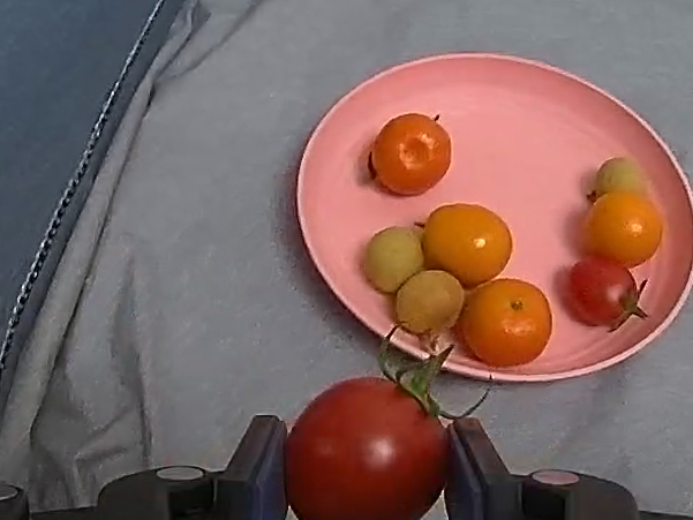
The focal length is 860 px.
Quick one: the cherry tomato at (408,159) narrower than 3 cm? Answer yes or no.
No.

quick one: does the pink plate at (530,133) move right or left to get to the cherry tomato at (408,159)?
Left.

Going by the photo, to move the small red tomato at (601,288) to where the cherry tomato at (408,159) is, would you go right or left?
Left.

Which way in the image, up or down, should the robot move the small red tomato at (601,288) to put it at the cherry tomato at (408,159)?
Up.

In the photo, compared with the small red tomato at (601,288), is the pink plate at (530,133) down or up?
Up.

